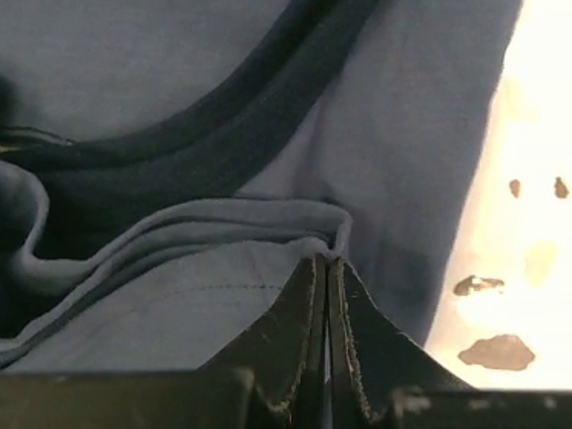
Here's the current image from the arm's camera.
Operator: So how far away from us is the spot at pixel (x=63, y=37) in this picture?
Robot: about 16.6 cm
Operator: Need depth of the spot at pixel (x=77, y=149) from the camera.
Robot: about 17.3 cm
Operator: Determine whether the spot at pixel (x=309, y=262) is positioned farther from the camera than the spot at pixel (x=459, y=365).
Robot: no
Operator: I'd like to know the distance between the spot at pixel (x=181, y=204) and the spot at pixel (x=63, y=37).
Robot: about 5.5 cm
Operator: How far into the scene is the spot at pixel (x=181, y=244), counting from the camera?
Robot: about 17.2 cm
Operator: please estimate depth for the spot at pixel (x=45, y=146)
Robot: about 17.5 cm
Operator: How far into the scene is the spot at pixel (x=181, y=204), counting from the camera?
Robot: about 16.9 cm
